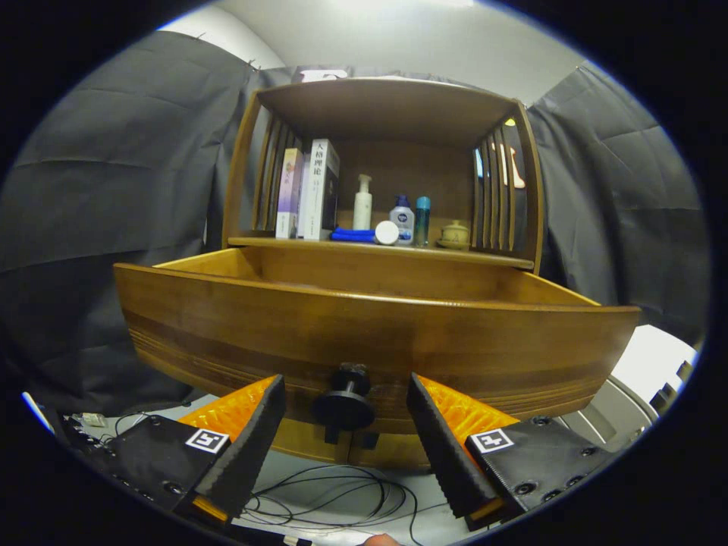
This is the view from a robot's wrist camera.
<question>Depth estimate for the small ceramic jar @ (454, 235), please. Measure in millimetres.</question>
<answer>593 mm.</answer>
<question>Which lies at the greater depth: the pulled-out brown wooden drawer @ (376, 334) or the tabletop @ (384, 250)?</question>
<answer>The tabletop.</answer>
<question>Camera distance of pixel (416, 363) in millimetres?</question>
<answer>151 mm.</answer>
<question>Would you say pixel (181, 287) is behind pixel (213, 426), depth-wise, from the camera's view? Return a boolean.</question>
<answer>True</answer>
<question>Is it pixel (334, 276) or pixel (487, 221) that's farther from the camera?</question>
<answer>Pixel (487, 221).</answer>
